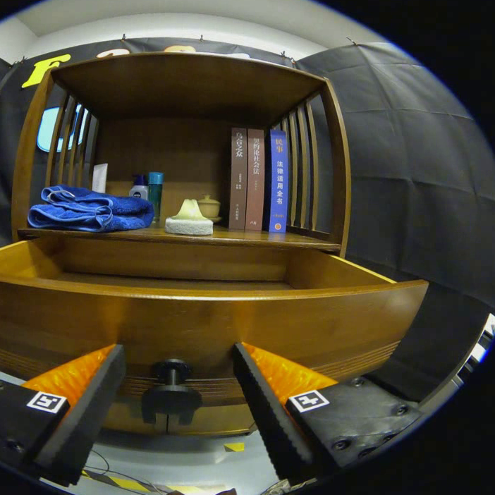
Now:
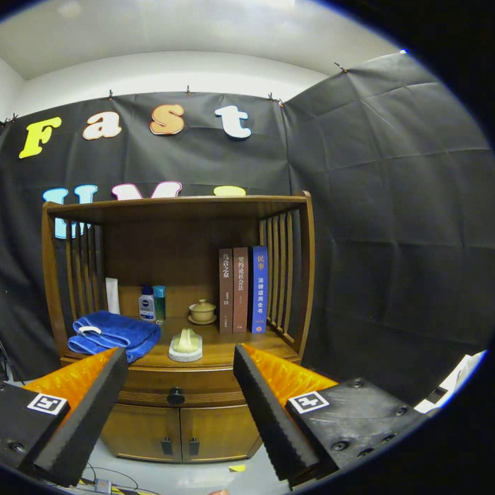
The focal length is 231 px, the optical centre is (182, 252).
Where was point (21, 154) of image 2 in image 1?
[24, 84]
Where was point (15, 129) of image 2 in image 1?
[23, 67]
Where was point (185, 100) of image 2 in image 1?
[198, 44]
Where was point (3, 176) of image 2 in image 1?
[2, 103]
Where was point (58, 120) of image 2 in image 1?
[67, 57]
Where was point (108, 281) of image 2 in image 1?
[97, 168]
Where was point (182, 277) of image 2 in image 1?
[183, 174]
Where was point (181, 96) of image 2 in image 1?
[194, 42]
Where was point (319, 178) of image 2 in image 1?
hidden
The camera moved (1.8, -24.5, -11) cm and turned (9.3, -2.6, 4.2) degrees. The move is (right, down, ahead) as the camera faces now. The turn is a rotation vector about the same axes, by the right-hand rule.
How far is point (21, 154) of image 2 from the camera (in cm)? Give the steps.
Same point in image 1: (24, 84)
Lens distortion: too large to triangulate
Depth by eye ≈ 104.8 cm
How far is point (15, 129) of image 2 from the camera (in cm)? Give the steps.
Same point in image 1: (23, 67)
Lens distortion: too large to triangulate
Depth by eye ≈ 105.0 cm
